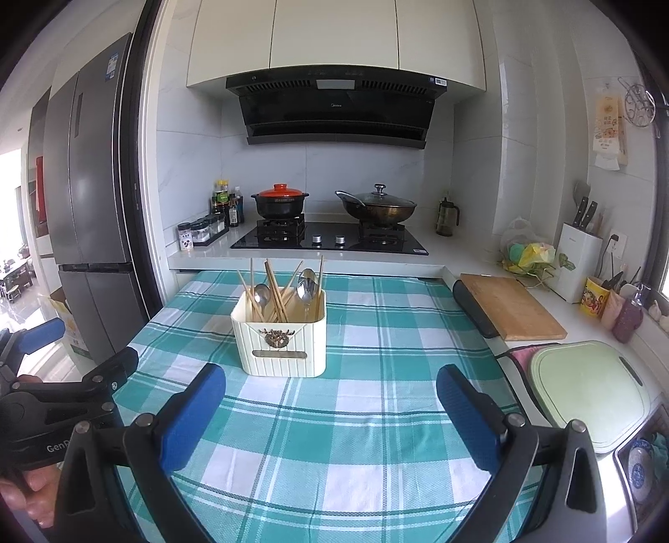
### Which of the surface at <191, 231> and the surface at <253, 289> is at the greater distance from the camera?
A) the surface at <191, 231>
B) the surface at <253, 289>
A

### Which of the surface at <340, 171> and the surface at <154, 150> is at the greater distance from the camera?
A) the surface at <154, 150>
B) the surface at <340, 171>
B

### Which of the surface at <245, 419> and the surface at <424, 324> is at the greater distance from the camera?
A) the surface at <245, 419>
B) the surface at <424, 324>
B

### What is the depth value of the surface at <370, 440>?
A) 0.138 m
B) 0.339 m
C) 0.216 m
B

